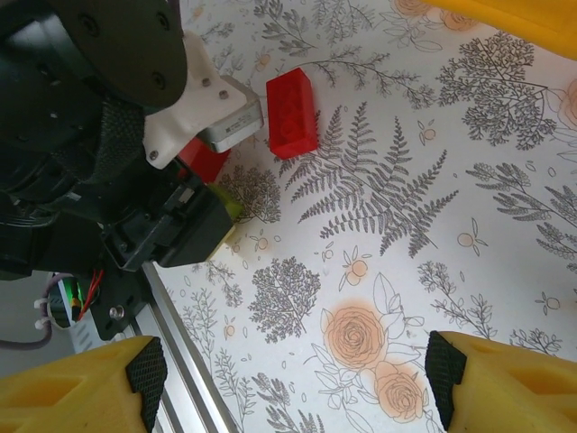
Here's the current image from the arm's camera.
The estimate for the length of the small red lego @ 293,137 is 66 millimeters.
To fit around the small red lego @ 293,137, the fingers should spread 35 millimeters.
